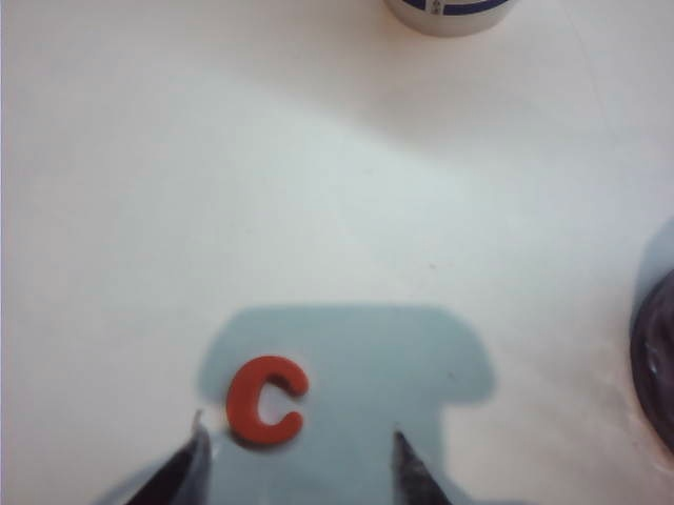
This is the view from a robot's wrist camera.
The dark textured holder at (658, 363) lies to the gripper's right.
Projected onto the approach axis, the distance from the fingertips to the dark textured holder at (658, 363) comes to 1.2 in.
